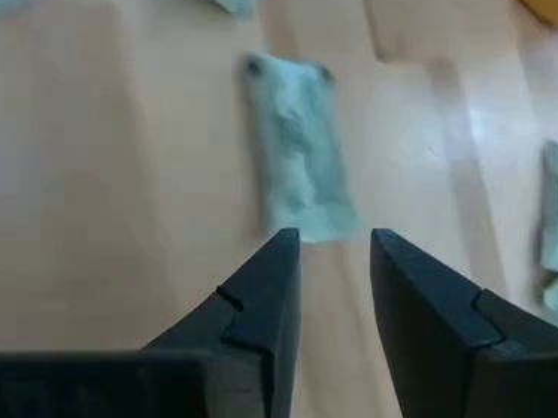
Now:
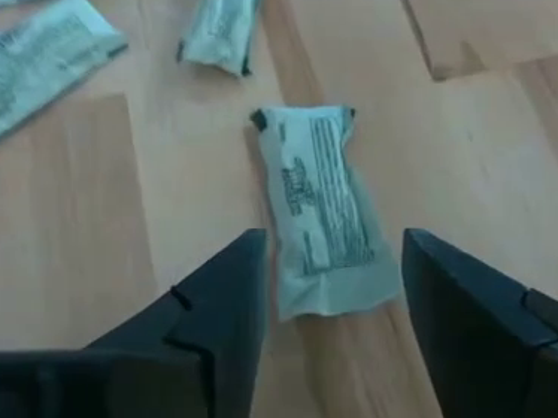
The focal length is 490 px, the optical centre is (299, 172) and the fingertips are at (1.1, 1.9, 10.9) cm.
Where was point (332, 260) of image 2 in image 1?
[313, 201]
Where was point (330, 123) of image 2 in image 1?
[315, 82]
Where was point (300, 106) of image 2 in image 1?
[286, 60]
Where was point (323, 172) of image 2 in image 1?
[310, 125]
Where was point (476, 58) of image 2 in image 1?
[406, 48]
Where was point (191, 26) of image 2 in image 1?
out of view
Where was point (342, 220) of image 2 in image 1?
[320, 167]
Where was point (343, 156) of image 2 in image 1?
[325, 113]
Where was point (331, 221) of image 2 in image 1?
[313, 167]
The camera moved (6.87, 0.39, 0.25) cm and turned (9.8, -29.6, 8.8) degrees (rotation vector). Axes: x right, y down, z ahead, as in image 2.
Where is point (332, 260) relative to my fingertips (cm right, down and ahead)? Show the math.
In image 1: (313, 201)
Lens distortion: small
Without the rotation = (313, 201) rotated by (-9.8, 29.6, -8.8) degrees = (613, 276)
Disparity in x = 613 − 332 = 281 px
Pixels from centre = 613 − 299 = 314 px
Depth = (focal length × move right − pixels from centre × move ahead) ÷ disparity = (490 × 6.87 − 314 × 0.25) ÷ 281 = (3366.3 − 78.5) ÷ 281 = 3287.8 ÷ 281 = 11.7 cm
Right of the camera = (x − centre x) × depth ÷ focal length = (332 − 299) × 11.7 ÷ 490 = 0.8 cm
Down from the camera = (y − centre y) × depth ÷ focal length = (260 − 172) × 11.7 ÷ 490 = 2.1 cm
Offset = (right, down, depth) − fingertips = (0.8, 2.1, 11.7) − (1.1, 1.9, 10.9) = (-0.3, 0.2, 0.8) cm
Would closing now pinch that exact spot? maybe
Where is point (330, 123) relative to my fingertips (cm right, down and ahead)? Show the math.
In image 1: (315, 82)
Lens distortion: small
Without the rotation = (315, 82) rotated by (-9.8, 29.6, -8.8) degrees = (585, 138)
Disparity in x = 585 − 330 = 255 px
Pixels from centre = 585 − 299 = 286 px
Depth = (focal length × move right − pixels from centre × move ahead) ÷ disparity = (490 × 6.87 − 286 × 0.25) ÷ 255 = (3366.3 − 71.5) ÷ 255 = 3294.8 ÷ 255 = 12.9 cm
Right of the camera = (x − centre x) × depth ÷ focal length = (330 − 299) × 12.9 ÷ 490 = 0.8 cm
Down from the camera = (y − centre y) × depth ÷ focal length = (123 − 172) × 12.9 ÷ 490 = -1.3 cm
Offset = (right, down, depth) − fingertips = (0.8, -1.3, 12.9) − (1.1, 1.9, 10.9) = (-0.3, -3.2, 2.0) cm
Would closing now pinch that exact spot? no
